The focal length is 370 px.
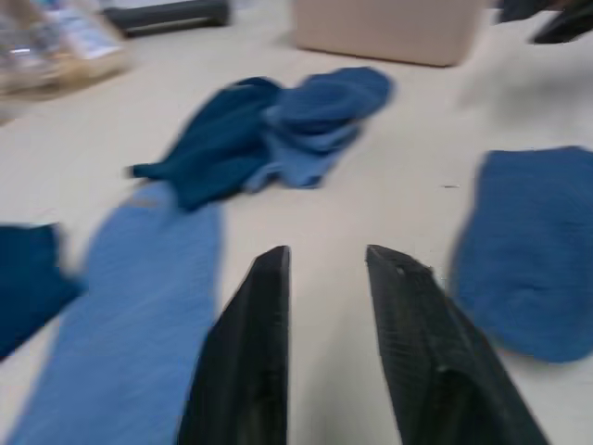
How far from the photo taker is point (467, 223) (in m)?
0.201

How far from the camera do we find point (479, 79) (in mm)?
358

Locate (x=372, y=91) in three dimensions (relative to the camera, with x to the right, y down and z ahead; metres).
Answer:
(0.069, -0.115, 0.329)

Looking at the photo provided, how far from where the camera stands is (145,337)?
15.7 cm

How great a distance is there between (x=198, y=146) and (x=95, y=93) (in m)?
0.227

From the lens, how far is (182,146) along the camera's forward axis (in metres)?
0.270

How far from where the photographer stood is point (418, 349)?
0.063m

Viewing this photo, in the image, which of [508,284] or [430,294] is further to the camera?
[508,284]

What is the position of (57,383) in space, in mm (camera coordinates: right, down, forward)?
(-94, 64, 143)

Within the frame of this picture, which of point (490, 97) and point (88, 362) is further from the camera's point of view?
point (490, 97)

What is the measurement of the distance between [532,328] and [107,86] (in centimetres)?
45.7

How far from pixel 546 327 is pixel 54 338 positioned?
0.205 meters

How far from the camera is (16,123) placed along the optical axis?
35.4 cm

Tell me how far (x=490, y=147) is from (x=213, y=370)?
26.3cm

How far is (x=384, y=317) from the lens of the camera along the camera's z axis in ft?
0.273

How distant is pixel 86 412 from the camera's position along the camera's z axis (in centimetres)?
13.3

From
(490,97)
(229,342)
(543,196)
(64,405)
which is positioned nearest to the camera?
(229,342)

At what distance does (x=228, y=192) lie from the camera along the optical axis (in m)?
0.238

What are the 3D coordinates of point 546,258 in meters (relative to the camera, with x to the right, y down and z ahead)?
(0.116, 0.018, 0.169)

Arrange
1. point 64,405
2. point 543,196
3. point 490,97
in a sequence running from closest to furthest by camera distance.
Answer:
point 64,405, point 543,196, point 490,97

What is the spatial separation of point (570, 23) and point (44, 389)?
36.8 cm

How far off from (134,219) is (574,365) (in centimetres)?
22.3

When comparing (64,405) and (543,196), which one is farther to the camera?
(543,196)
